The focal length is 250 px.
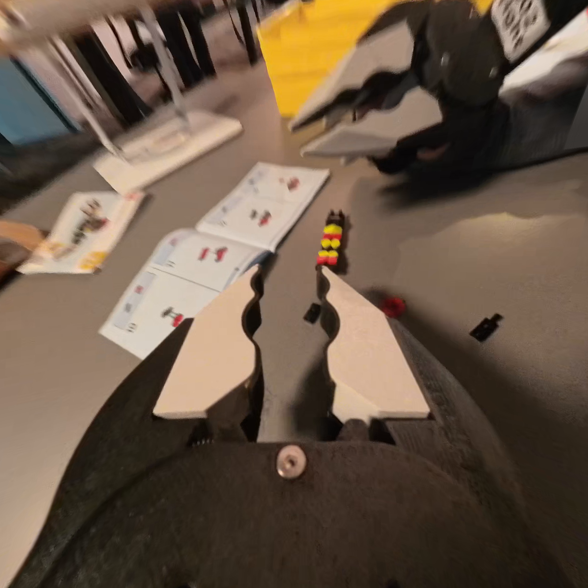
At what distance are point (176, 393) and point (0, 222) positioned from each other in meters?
0.460

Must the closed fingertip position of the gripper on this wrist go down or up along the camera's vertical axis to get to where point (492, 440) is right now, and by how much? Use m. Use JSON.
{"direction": "down", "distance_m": 0.050}

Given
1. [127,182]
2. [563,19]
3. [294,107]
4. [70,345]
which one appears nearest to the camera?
[563,19]

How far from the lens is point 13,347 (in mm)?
223

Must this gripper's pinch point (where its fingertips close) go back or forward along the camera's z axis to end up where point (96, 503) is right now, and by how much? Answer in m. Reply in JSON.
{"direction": "back", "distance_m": 0.105}

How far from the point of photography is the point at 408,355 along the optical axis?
7.9cm

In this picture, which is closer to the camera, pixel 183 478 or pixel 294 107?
pixel 183 478

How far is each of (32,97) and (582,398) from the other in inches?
185.10

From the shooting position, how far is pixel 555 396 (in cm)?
13.5

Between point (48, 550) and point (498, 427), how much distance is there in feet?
0.584

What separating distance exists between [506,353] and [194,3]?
8.559 feet

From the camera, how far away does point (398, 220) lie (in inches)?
9.16

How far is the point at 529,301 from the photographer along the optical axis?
16.7cm

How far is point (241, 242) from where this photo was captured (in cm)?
24.7

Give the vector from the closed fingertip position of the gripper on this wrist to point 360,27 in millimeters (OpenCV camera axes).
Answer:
(80, -306, 145)

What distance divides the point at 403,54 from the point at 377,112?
0.144 feet

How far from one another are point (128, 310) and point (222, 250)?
0.097m

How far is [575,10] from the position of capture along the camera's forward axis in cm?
13.4

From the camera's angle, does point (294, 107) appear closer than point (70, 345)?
No

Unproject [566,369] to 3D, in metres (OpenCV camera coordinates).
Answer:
(0.156, 0.043, 0.141)

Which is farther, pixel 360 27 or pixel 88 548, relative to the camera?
pixel 360 27

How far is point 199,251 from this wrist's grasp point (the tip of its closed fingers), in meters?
0.117

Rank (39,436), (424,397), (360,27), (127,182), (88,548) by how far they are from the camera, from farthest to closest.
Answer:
(127,182) → (360,27) → (39,436) → (424,397) → (88,548)

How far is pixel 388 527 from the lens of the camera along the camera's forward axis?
0.138ft

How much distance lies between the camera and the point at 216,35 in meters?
4.042

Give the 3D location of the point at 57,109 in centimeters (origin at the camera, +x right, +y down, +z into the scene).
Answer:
(-281.2, -219.4, 292.9)

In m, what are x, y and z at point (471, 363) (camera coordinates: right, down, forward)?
(0.109, 0.043, 0.152)
